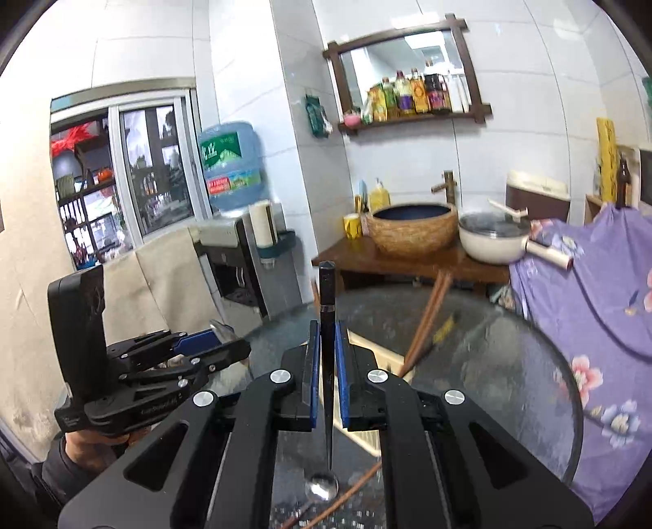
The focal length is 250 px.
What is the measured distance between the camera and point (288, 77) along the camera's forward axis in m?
0.87

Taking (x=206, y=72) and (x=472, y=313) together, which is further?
(x=206, y=72)

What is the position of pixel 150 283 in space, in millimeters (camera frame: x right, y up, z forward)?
(-794, -91, 941)

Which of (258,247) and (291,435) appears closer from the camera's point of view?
(291,435)

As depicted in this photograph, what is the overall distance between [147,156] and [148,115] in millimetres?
223

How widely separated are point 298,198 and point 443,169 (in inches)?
27.66

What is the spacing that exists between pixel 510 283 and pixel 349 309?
54.1 centimetres

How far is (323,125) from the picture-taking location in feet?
3.33

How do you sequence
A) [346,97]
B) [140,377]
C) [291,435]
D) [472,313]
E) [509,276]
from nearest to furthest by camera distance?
1. [140,377]
2. [291,435]
3. [472,313]
4. [509,276]
5. [346,97]

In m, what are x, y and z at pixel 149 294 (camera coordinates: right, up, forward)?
(-0.802, -0.141, 0.935)

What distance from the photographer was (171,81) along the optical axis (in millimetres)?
848

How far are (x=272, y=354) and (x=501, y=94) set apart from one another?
4.436 feet

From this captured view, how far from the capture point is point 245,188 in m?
1.01

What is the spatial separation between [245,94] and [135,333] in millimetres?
1250

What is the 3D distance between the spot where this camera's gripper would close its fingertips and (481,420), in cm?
9.1

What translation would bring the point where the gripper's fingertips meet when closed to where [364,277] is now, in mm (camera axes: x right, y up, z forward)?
(185, -33, 1050)

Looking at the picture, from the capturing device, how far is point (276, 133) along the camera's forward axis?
3.268 feet

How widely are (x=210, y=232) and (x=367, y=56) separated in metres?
1.20

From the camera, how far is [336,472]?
0.878ft

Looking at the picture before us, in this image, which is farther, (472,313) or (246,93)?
(246,93)

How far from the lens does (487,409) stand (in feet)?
0.97

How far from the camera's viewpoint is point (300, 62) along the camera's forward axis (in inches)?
35.99

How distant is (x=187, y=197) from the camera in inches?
44.37

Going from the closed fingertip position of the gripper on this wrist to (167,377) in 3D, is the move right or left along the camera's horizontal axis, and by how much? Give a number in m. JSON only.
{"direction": "left", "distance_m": 0.107}

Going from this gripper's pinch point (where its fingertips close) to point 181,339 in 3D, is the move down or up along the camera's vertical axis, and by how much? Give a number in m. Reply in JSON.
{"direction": "down", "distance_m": 0.033}

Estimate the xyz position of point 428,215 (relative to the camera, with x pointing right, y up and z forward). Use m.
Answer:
(0.468, 0.215, 1.063)

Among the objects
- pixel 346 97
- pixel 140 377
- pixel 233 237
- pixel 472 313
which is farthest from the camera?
pixel 346 97
